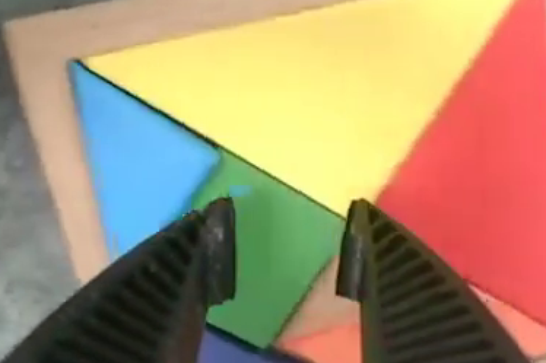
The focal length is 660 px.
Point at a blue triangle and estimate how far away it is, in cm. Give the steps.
Pixel: (148, 165)
Endpoints: (88, 161), (199, 138)
Size in pixels = √((199 − 88)² + (161 − 138)²) = 113 px
Actual size ≈ 2.2 cm
Depth = focal length × actual size / size in pixels = 660 × 2.2 / 113 = 12.8 cm
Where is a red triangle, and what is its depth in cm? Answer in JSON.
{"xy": [475, 187], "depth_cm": 15.1}
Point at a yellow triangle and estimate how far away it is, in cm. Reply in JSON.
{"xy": [323, 94], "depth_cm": 13.9}
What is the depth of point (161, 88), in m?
0.13
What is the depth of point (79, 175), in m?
0.13
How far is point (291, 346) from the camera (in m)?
0.15
